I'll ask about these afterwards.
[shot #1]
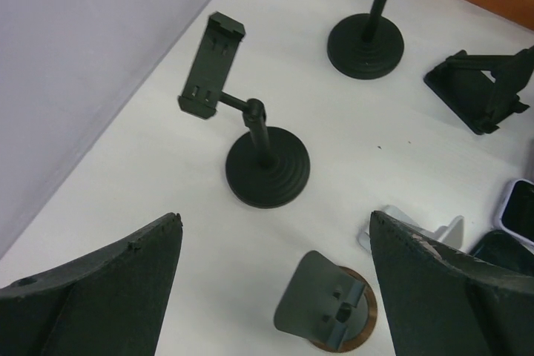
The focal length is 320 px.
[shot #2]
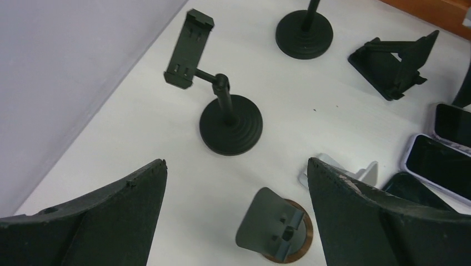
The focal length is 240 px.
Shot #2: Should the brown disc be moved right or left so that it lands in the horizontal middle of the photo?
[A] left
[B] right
[A]
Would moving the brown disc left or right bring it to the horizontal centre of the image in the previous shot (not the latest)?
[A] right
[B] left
[B]
